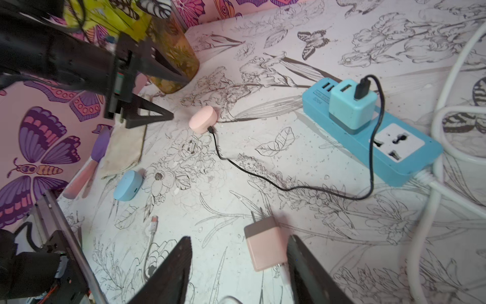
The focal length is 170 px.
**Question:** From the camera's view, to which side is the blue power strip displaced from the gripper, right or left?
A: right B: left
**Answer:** A

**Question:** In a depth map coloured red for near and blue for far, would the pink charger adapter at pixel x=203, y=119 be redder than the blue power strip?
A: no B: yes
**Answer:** A

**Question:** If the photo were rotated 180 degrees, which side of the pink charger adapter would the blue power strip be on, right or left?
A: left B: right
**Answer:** A

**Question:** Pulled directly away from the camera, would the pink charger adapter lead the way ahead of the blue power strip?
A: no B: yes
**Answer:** B

